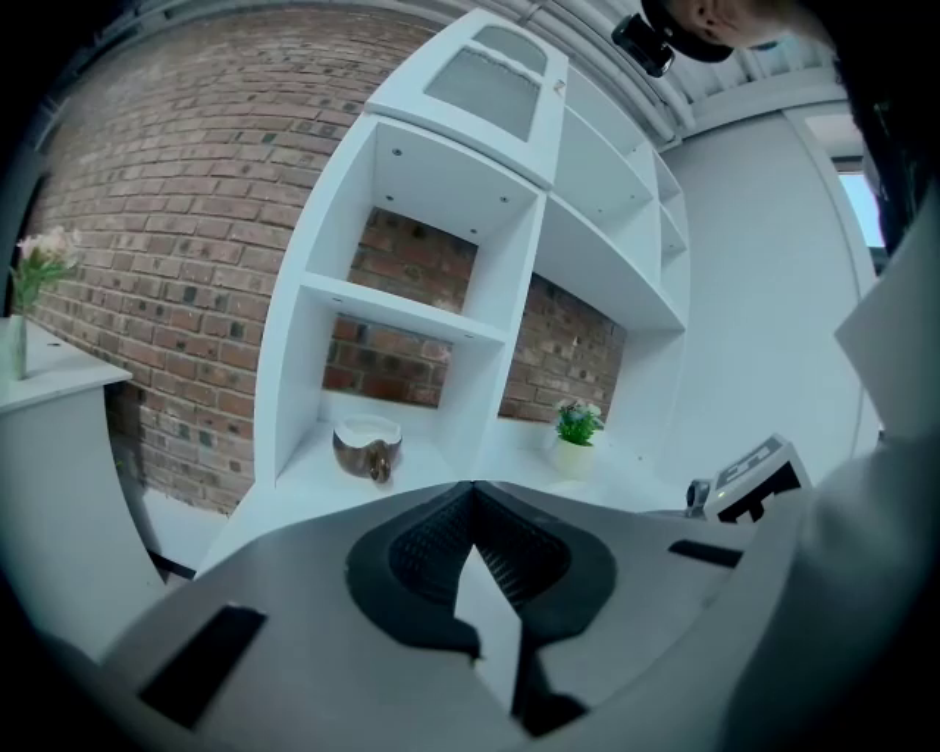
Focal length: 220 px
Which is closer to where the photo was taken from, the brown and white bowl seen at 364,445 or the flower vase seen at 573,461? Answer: brown and white bowl
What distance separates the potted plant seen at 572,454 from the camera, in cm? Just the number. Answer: 50.6
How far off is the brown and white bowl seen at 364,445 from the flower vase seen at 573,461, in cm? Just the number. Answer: 47.9
